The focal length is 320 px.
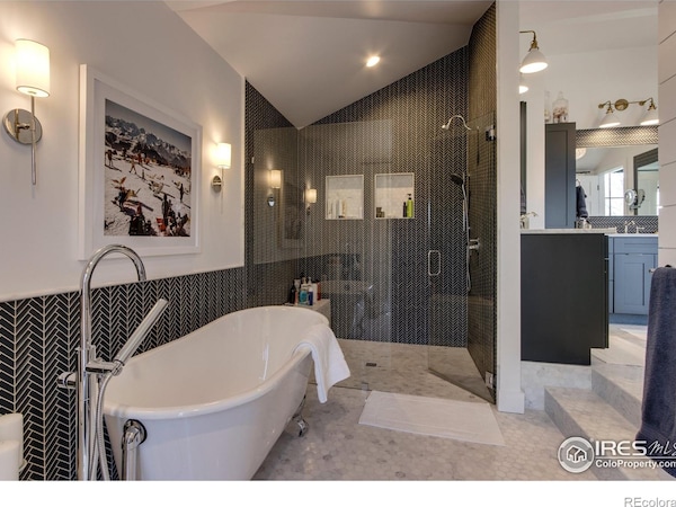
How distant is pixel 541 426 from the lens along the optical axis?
2.08 metres

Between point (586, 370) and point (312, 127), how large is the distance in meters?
2.91

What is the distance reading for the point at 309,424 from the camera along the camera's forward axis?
2114mm

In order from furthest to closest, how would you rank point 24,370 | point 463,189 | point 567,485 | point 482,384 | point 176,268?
point 463,189 → point 482,384 → point 176,268 → point 24,370 → point 567,485

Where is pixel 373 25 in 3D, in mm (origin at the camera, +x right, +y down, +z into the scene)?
(293, -1894, 2679)

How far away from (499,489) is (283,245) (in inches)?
105

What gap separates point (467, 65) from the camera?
3.38 meters

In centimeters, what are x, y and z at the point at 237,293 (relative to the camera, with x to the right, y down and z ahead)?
(-87, 35, 278)

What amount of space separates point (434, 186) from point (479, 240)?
3.16 feet

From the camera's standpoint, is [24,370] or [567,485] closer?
[567,485]

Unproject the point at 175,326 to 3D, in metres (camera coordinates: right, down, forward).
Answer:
(-1.04, 0.47, 2.06)

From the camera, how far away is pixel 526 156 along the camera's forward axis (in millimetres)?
3088

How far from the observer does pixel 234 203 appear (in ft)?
9.05

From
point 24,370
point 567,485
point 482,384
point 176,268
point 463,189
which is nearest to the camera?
point 567,485

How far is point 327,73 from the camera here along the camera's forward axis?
10.2ft

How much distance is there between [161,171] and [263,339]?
4.32 feet

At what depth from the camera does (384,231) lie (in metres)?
3.04

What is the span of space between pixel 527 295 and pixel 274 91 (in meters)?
2.86

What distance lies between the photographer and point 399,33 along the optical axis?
9.42 feet

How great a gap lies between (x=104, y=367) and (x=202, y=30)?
2295mm

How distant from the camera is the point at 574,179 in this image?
11.0 feet

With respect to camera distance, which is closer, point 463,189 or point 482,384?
point 482,384
